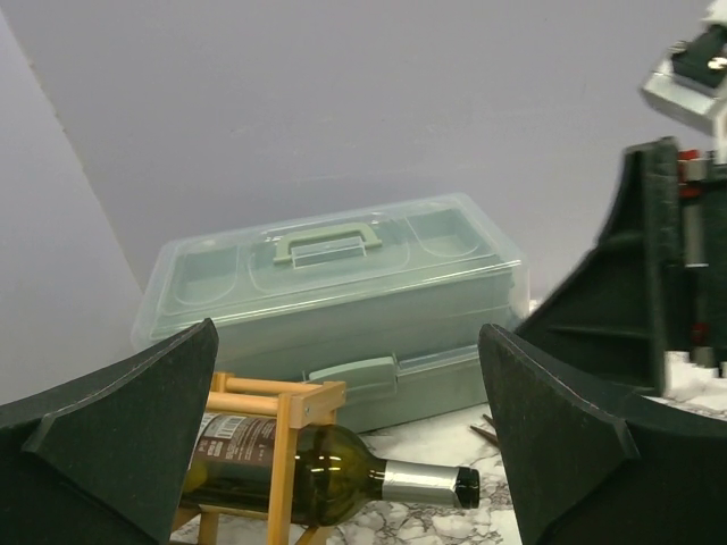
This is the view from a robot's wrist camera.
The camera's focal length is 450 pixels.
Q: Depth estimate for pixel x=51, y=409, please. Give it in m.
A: Maybe 0.078 m.
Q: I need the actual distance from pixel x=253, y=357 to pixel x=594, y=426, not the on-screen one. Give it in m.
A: Straight line: 0.408 m.
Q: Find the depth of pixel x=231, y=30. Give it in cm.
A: Around 50.9 cm.
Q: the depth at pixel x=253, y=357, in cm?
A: Close to 44.9 cm.
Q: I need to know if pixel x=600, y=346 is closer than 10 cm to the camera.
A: nope
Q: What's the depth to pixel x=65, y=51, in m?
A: That's 0.512 m.
